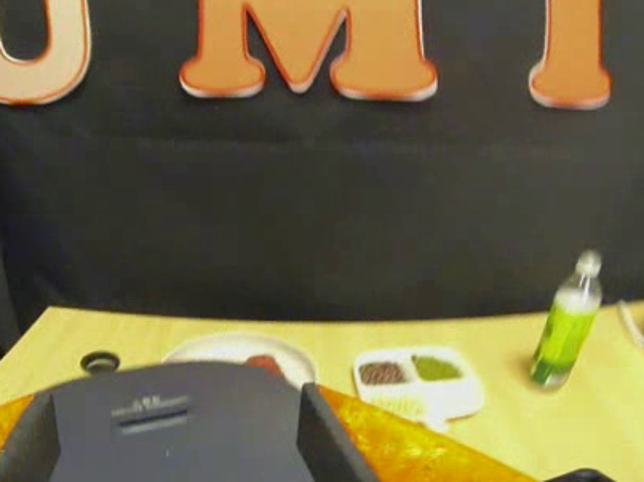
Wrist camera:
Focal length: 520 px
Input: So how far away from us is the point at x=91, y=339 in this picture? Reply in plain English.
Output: The point at x=91, y=339 lies at roughly 0.717 metres from the camera.
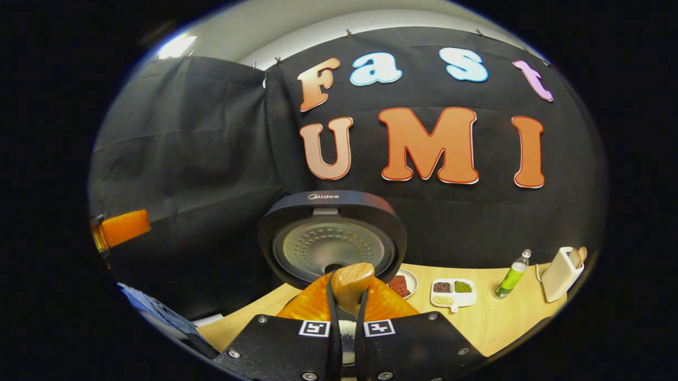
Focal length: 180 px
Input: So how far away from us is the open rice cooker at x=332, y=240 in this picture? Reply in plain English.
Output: The open rice cooker at x=332, y=240 lies at roughly 0.245 metres from the camera.
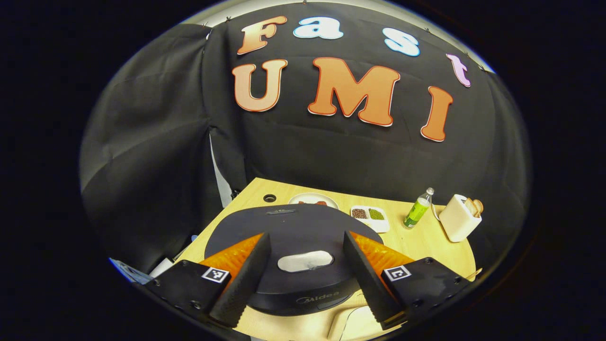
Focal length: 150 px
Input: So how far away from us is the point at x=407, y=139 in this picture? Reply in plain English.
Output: The point at x=407, y=139 lies at roughly 0.546 metres from the camera.
